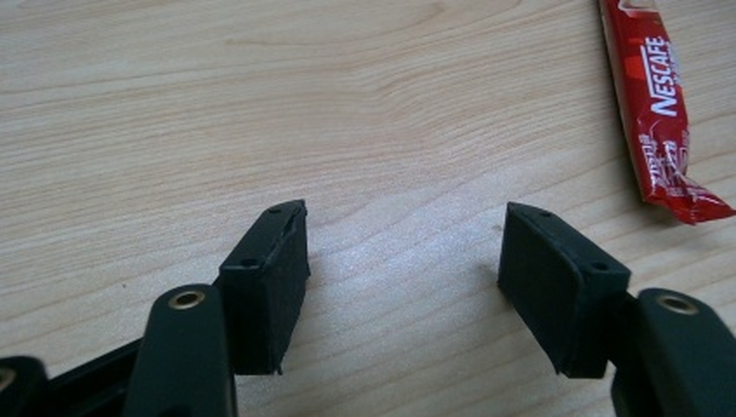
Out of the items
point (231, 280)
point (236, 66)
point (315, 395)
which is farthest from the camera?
point (236, 66)

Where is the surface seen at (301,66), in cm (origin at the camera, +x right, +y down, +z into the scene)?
(-2.7, -5.8, 15.3)

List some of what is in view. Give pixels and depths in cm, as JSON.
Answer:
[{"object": "sachet", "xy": [660, 112], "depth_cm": 12.1}]

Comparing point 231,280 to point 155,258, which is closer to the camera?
point 231,280

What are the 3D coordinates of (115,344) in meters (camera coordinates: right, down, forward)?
(-0.067, 0.036, 0.098)

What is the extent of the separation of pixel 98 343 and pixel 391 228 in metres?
0.09

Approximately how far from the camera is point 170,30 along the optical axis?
164mm

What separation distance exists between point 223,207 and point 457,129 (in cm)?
8.5

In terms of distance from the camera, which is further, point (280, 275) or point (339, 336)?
point (339, 336)

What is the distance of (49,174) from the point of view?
0.13 metres

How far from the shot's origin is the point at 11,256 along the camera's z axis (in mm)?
111

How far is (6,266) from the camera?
0.11 metres

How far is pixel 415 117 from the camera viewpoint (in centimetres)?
14.0

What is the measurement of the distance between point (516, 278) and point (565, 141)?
75 millimetres

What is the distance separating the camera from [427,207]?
120mm

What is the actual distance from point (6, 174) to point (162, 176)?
2.07 inches

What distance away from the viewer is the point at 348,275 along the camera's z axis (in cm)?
10.9

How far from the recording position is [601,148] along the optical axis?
0.436ft
